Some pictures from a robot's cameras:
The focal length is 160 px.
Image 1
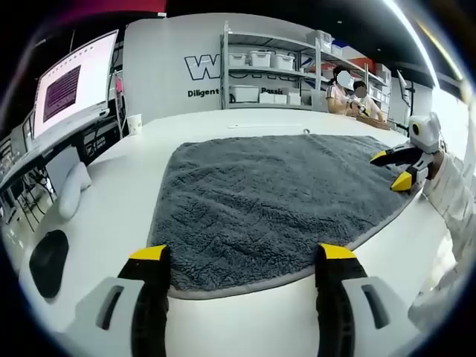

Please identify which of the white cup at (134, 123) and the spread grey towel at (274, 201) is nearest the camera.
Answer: spread grey towel
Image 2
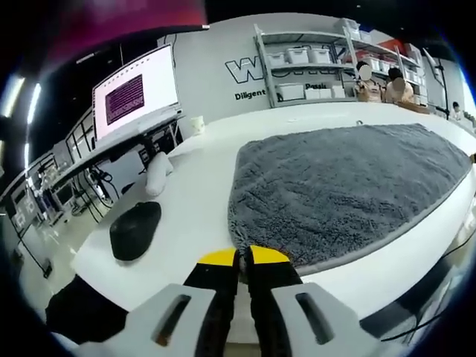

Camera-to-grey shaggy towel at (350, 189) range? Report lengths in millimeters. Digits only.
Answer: 146
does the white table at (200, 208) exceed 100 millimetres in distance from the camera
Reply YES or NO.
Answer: YES
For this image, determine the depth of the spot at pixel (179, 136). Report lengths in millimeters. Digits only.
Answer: 2642
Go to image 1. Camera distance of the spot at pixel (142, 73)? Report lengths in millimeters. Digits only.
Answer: 1772
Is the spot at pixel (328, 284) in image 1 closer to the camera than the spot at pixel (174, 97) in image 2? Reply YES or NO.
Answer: YES
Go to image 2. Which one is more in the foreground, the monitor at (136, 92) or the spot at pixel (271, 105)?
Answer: monitor at (136, 92)
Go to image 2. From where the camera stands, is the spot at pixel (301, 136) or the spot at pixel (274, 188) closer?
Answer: spot at pixel (274, 188)
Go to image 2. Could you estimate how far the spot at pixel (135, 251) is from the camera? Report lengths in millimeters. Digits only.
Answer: 129
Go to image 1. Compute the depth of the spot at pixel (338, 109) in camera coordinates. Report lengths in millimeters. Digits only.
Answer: 1263
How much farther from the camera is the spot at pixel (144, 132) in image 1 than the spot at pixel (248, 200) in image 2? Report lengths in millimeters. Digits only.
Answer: 370
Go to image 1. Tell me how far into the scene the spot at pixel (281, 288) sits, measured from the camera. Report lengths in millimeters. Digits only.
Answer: 90
